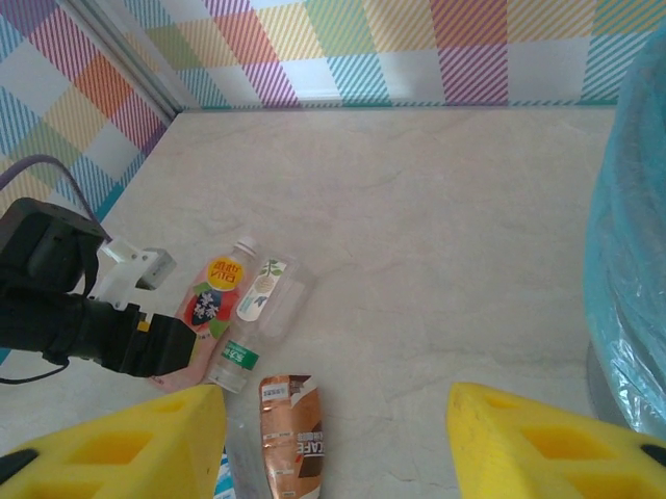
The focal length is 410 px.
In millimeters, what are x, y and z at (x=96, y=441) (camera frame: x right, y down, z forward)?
(-40, 32, 69)

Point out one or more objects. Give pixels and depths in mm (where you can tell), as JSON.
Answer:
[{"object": "bin", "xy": [630, 261], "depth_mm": 141}, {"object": "pink bottle", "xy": [209, 301], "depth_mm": 476}, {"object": "clear green-banded bottle", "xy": [265, 306]}, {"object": "copper bottle", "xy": [292, 430], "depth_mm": 371}]

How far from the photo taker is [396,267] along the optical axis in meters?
0.482

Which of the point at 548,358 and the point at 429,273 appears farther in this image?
the point at 429,273

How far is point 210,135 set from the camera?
2.537ft

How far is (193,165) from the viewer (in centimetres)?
74.3

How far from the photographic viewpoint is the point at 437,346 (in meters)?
0.418

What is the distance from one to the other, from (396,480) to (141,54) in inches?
33.30

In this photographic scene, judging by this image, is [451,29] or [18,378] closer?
[451,29]

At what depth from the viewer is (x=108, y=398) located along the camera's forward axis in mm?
536

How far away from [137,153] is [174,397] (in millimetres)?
900

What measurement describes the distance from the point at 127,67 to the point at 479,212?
0.736 m

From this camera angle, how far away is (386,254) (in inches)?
19.57

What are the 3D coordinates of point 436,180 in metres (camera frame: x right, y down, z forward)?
(0.140, -0.091, 0.527)

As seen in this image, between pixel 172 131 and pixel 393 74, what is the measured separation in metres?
0.475

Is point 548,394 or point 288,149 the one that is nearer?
point 548,394

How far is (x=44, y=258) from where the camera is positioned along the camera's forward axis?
1.053 ft

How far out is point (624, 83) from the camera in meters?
0.166
